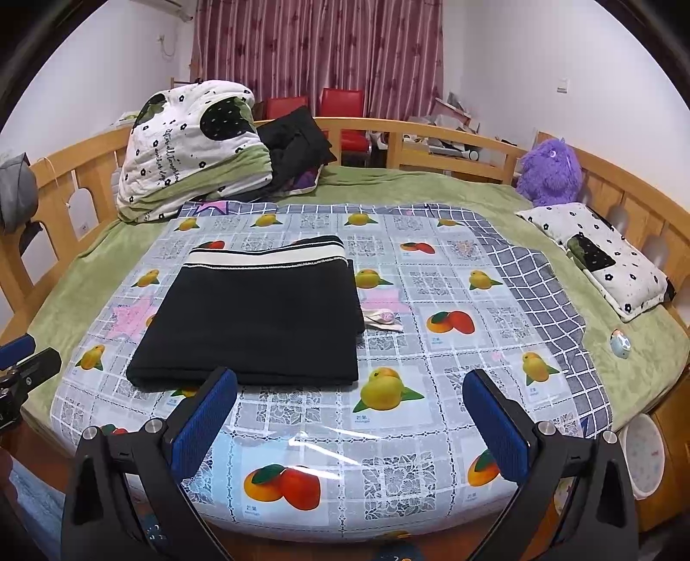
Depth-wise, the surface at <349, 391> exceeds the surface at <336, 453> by 6.4 cm.
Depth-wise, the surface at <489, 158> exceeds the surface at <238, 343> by 124.3 cm.
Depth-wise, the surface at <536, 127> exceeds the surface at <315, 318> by 70.9 cm.
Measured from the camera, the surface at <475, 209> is 87.3 cm away.
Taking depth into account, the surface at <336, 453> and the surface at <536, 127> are 180.9 cm apart.
